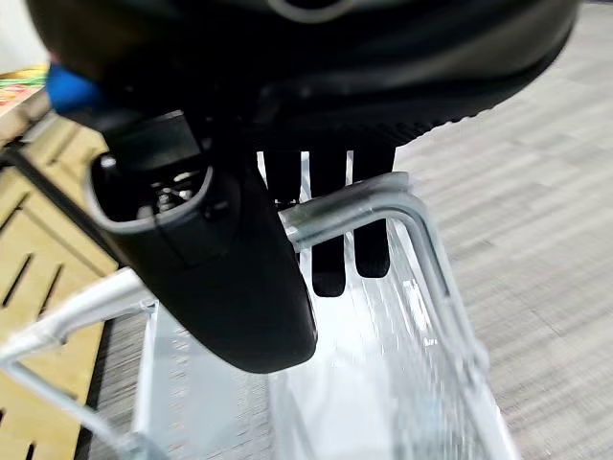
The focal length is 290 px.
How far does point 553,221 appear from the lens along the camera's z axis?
82.1 cm

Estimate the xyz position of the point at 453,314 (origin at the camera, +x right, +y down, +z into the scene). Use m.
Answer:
(0.065, 0.033, 0.128)

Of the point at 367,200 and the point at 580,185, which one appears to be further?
the point at 580,185

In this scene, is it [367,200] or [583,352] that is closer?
[367,200]

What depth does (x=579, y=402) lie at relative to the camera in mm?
532

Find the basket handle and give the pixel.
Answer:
(374,205)

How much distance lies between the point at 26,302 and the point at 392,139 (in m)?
1.033

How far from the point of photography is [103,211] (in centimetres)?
5.5

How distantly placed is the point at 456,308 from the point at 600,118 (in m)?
1.471

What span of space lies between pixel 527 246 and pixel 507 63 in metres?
0.935

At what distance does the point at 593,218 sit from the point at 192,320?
1.089 meters

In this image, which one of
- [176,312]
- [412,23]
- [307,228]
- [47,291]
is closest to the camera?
[412,23]

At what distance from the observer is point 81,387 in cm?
78.8

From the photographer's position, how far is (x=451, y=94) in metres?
0.057

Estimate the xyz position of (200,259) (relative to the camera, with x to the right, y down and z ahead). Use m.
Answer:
(-0.021, 0.004, 0.057)

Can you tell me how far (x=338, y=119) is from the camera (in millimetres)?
58

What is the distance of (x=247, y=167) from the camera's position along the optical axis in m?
0.063

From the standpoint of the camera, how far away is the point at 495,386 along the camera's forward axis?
59.4 centimetres
